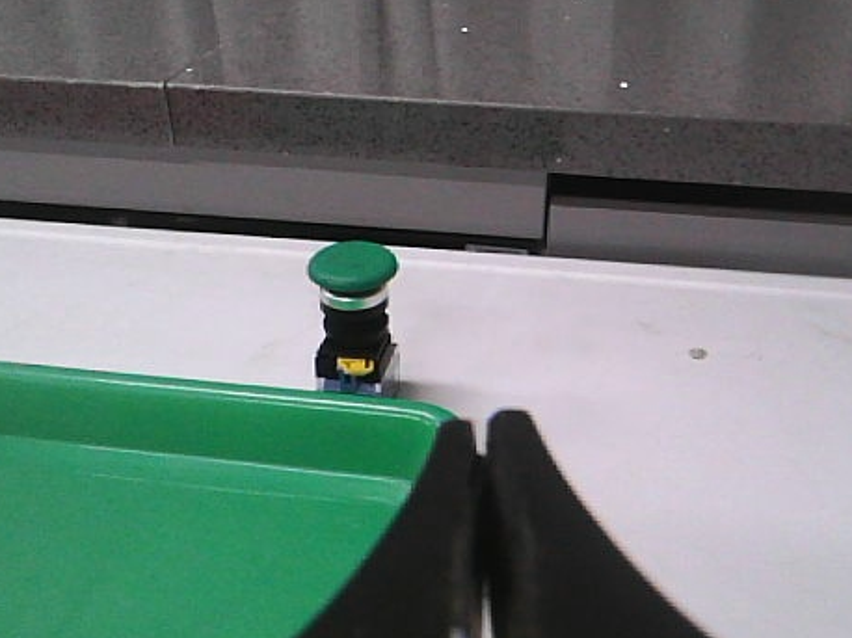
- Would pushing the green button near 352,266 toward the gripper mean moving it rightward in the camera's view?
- Yes
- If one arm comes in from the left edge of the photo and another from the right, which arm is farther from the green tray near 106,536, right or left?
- Right
